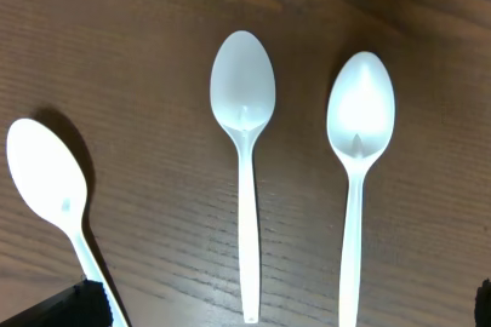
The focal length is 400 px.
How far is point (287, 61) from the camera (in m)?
0.23
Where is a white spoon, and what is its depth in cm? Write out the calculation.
Location: (241, 73)
Edges: (242, 32), (242, 311)
Apparent size = 311 - 32 = 279 px
Actual size ~ 16.4 cm
Distance = focal length * actual size / apparent size = 400 * 16.4 / 279 = 23.5 cm
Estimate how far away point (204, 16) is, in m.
0.23
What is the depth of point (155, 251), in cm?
23.3
